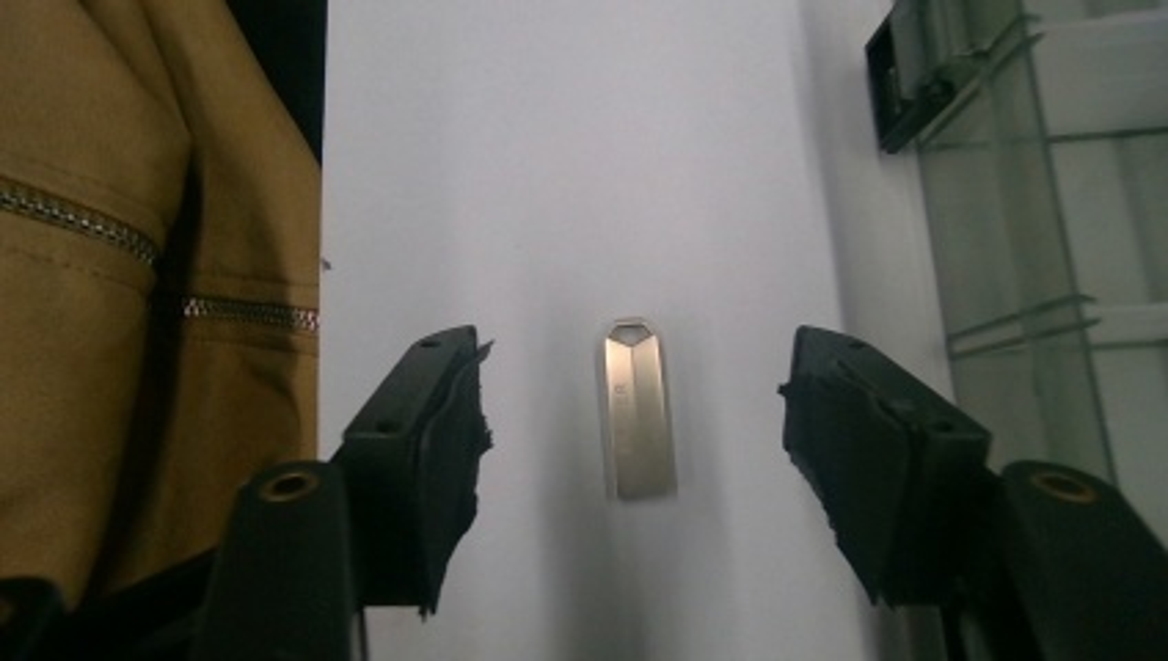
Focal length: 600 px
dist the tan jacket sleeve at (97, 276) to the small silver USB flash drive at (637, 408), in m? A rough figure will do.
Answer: 0.13 m
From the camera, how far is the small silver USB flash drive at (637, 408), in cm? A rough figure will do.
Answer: Around 13 cm.
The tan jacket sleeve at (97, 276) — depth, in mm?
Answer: Its depth is about 141 mm.
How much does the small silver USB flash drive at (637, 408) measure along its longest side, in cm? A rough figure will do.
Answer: around 4 cm
